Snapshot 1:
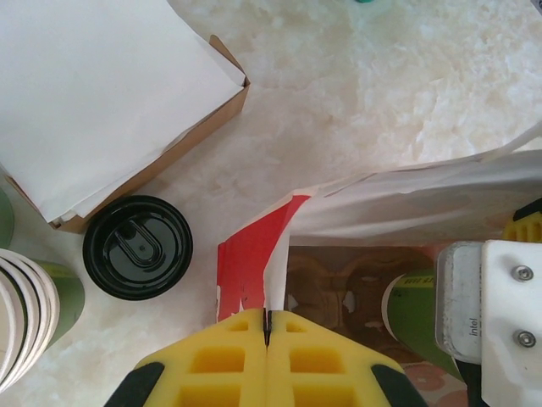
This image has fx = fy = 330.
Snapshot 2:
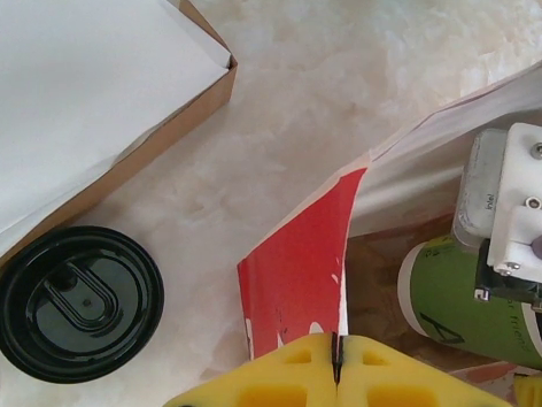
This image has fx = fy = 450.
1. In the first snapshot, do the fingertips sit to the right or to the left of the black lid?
Right
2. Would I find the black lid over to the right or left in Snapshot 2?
Left
